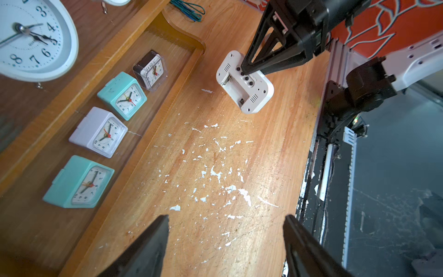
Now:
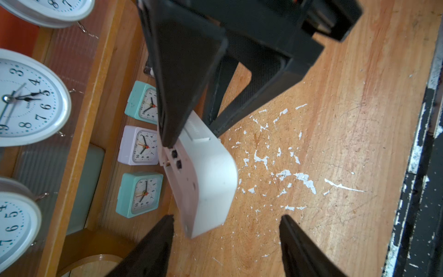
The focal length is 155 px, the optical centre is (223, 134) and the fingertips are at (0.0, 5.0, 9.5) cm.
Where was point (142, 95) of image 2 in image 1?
[126, 86]
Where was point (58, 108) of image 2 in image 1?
[56, 60]
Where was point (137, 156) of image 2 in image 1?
[95, 142]
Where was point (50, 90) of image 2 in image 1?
[58, 41]
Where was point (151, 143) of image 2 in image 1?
[112, 134]
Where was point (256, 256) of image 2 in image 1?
[196, 263]
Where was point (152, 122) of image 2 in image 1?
[121, 114]
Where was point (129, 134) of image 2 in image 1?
[98, 116]
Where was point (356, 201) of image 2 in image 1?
[274, 214]
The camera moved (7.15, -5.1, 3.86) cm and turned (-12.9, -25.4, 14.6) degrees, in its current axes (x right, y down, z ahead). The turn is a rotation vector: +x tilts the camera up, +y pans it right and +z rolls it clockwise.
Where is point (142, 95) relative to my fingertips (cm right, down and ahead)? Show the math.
Match in image 1: (126, 86)
Lens distortion: small
Corrected for the turn = (126, 86) rotated by (12.9, 25.4, -14.6) degrees = (189, 73)
Shift in x = 189 - 142 = 47 px
Pixels from centre = 189 - 223 = -34 px
Depth = (focal length * move right - pixels from centre * move ahead) / shift = (155 * 7.15 - (-34) * 3.86) / 47 = (1108.25 - (-131.24)) / 47 = 1239.49 / 47 = 26.4 cm
Right of the camera: about -13.9 cm
Down from the camera: about -6.2 cm
From the fingertips = (right, down, depth) - fingertips = (-13.9, -6.2, 26.4) - (0.0, 5.0, 9.5) = (-13.9, -11.2, 16.9) cm
Between the fingers? no
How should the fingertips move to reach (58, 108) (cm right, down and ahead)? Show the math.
Match in image 1: (56, 60)
Lens distortion: small
Corrected for the turn = (56, 60) rotated by (12.9, 25.4, -14.6) degrees = (140, 72)
Shift in x = 140 - 58 = 82 px
Pixels from centre = 140 - 223 = -83 px
Depth = (focal length * move right - pixels from centre * move ahead) / shift = (155 * 7.15 - (-83) * 3.86) / 82 = (1108.25 - (-320.38)) / 82 = 1428.63 / 82 = 17.4 cm
Right of the camera: about -18.6 cm
Down from the camera: about -2.7 cm
From the fingertips = (right, down, depth) - fingertips = (-18.6, -2.7, 17.4) - (0.0, 5.0, 9.5) = (-18.6, -7.7, 7.9) cm
Between the fingers? no
